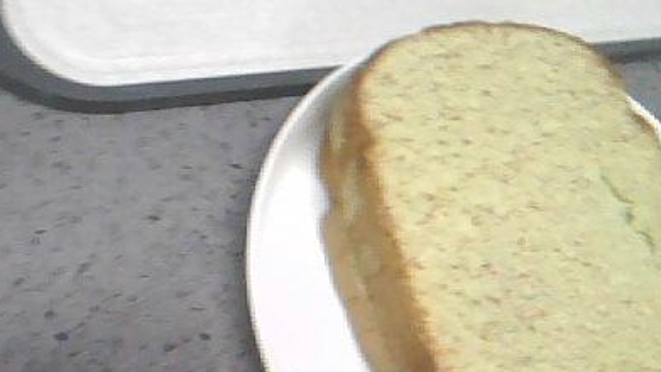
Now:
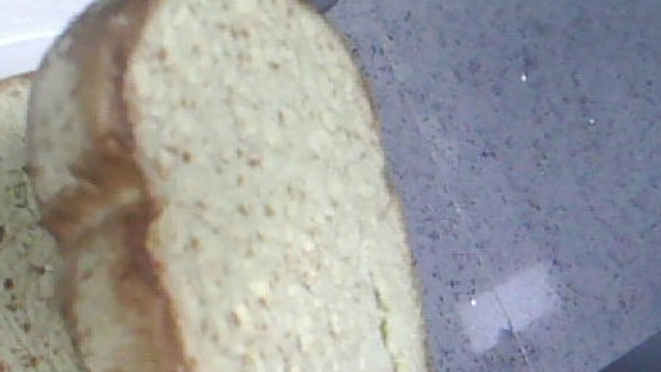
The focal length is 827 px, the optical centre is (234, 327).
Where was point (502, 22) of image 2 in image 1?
out of view
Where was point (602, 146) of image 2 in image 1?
out of view
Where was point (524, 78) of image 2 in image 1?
out of view
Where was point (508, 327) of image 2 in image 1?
out of view
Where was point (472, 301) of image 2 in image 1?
out of view
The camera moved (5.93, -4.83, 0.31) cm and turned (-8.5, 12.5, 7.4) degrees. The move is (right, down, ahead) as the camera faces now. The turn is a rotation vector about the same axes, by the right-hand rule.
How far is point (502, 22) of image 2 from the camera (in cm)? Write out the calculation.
Match in image 1: out of view, so can't triangulate
Depth ≈ 39.8 cm
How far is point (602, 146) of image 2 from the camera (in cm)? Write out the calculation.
Match in image 1: out of view, so can't triangulate
Depth ≈ 41.2 cm
